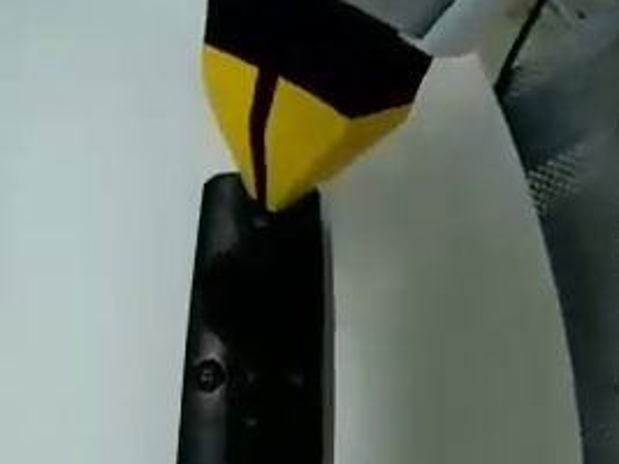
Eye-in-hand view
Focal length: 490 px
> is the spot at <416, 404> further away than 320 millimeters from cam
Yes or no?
no
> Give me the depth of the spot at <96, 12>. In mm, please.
about 223 millimeters
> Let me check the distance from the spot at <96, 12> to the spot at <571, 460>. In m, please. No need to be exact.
about 0.29 meters
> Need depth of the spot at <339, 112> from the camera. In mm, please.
about 107 millimeters
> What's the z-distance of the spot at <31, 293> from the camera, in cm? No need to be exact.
about 14 centimeters
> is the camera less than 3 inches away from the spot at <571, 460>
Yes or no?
no
